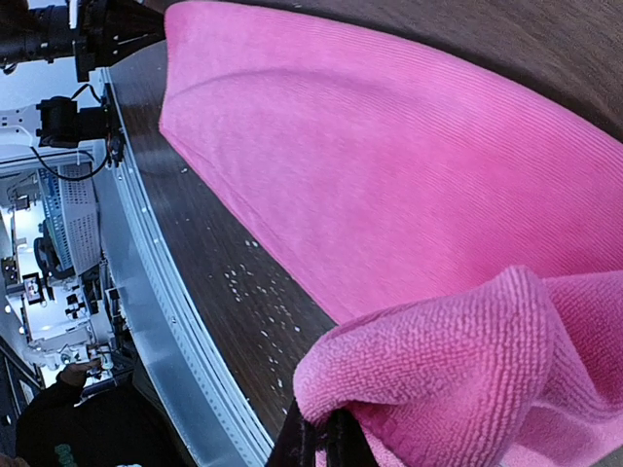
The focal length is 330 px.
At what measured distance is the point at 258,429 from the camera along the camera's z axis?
0.318 m

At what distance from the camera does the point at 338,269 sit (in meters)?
0.182

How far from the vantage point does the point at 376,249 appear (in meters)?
0.161

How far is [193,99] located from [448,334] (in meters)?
0.280

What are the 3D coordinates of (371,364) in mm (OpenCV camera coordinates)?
(12, 29, 67)

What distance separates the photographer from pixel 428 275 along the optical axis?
0.143 meters

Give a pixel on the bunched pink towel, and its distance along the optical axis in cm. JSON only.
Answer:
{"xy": [389, 195], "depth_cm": 14.9}

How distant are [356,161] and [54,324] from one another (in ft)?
12.663

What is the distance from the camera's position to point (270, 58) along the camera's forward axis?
0.612 feet

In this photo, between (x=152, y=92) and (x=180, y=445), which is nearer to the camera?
(x=152, y=92)

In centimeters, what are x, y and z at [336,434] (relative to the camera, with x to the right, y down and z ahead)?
(0.5, 4.9, 6.9)

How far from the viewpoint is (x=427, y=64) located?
12.1 centimetres

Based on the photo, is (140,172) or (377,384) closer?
(377,384)

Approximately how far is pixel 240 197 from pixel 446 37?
174 millimetres

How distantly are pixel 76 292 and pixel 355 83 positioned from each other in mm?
3663

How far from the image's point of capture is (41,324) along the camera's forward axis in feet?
8.276

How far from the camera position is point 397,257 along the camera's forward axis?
0.502 ft

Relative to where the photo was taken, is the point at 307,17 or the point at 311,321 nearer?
the point at 307,17
